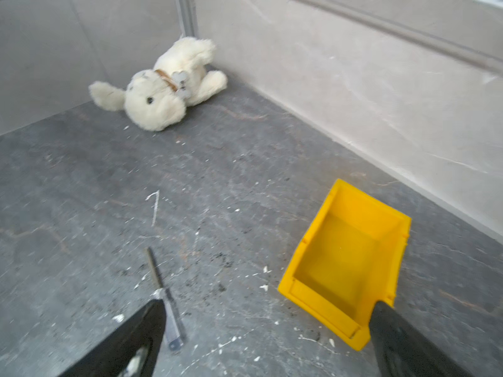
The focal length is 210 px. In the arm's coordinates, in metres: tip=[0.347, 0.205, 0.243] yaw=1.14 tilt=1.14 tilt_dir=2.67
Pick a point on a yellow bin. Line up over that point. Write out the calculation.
Yellow bin: pixel (341, 274)
Spot straight below the gripper: (256, 348)
Offset right in the picture ≈ 0.127 m
Offset up in the picture ≈ 0.092 m
Picture right, in the arm's axes = (cos(yaw), sin(yaw)) = (cos(1.14), sin(1.14)) = (0.418, 0.909)
Picture up, in the arm's axes = (-sin(yaw), cos(yaw)) = (-0.909, 0.418)
Move = offset right × picture right + offset up × picture up = 0.127 × (0.418, 0.909) + 0.092 × (-0.909, 0.418) = (-0.031, 0.154) m
New position = tip + move = (0.347, 0.205) + (-0.031, 0.154) = (0.316, 0.359) m
Length of the move = √((-0.031)² + 0.154²) = 0.157 m
Already lined up (within 0.02 m)? 0.157 ≥ 0.02, so no
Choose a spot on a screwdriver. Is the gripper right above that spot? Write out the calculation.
Screwdriver: pixel (171, 335)
Spot straight below the gripper: (256, 348)
Offset right in the picture ≈ -0.112 m
Offset up in the picture ≈ 0.010 m
Picture right, in the arm's axes = (cos(yaw), sin(yaw)) = (cos(1.14), sin(1.14)) = (0.418, 0.909)
Picture up, in the arm's axes = (-sin(yaw), cos(yaw)) = (-0.909, 0.418)
Move = offset right × picture right + offset up × picture up = -0.112 × (0.418, 0.909) + 0.010 × (-0.909, 0.418) = (-0.056, -0.098) m
New position = tip + move = (0.347, 0.205) + (-0.056, -0.098) = (0.291, 0.107) m
Length of the move = √((-0.056)² + (-0.098)²) = 0.113 m
Lined up (within 0.02 m)? 0.113 ≥ 0.02, so no
